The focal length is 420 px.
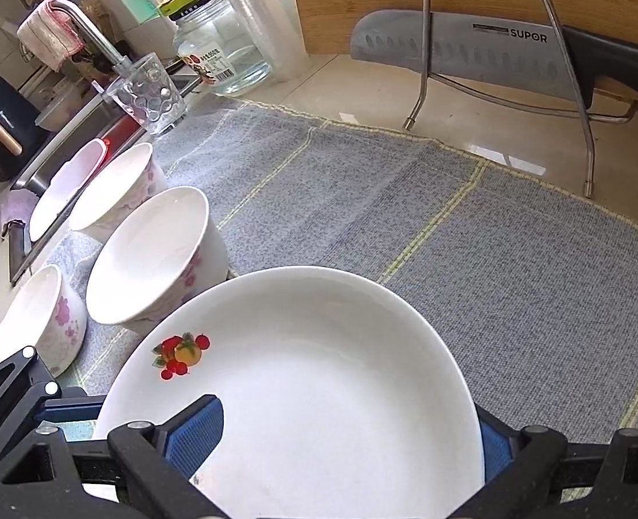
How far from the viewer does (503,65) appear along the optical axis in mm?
220

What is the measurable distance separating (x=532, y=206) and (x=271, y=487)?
0.198 meters

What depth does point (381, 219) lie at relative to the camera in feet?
0.869

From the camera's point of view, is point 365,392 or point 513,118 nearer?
point 365,392

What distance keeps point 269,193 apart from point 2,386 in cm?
23.7

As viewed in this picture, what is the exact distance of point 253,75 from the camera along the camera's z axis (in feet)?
1.579

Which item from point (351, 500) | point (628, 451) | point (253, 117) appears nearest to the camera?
point (628, 451)

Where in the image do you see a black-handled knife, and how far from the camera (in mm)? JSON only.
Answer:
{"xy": [554, 61], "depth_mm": 190}

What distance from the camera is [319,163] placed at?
0.330 m

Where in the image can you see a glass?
(147, 96)

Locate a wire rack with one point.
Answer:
(502, 44)

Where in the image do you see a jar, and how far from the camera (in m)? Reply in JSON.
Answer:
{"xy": [221, 50], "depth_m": 0.446}

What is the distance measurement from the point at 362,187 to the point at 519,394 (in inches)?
6.89

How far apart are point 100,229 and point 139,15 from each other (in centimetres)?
69.6

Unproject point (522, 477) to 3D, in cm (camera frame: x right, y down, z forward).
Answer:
(3.7, 3.8, 6.3)

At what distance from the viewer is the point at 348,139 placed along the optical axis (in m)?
0.327

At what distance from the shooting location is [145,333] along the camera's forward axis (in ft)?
0.835

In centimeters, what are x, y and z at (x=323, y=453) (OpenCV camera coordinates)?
(0.1, 6.6, 13.7)

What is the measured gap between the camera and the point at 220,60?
1.497ft

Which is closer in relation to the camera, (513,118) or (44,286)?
(513,118)

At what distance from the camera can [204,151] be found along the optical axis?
0.432 metres
